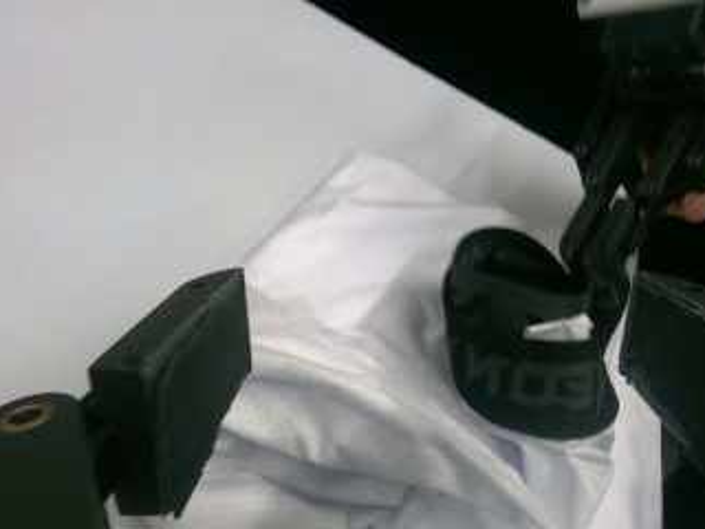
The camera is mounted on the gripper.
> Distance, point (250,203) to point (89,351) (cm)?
Somewhere around 10.3 cm.
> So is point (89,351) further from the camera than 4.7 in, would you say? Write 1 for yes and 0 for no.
1
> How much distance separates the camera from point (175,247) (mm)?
209 mm from the camera.
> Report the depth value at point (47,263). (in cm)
Depth: 18.4 cm.
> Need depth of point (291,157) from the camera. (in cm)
Approximately 28.1 cm.
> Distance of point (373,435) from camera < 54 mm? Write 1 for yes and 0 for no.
0
